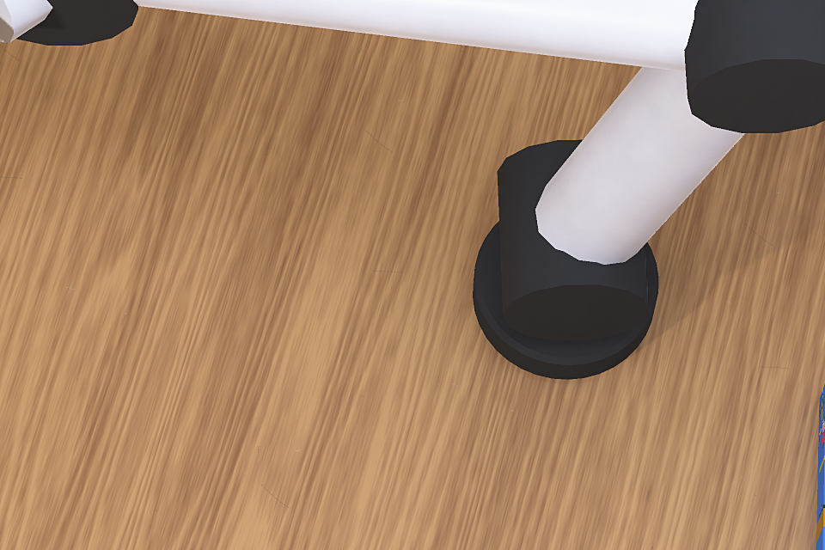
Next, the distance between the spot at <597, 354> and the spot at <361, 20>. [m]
0.38 m
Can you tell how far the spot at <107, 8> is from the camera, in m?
2.15 m
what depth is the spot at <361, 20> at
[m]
2.08 m
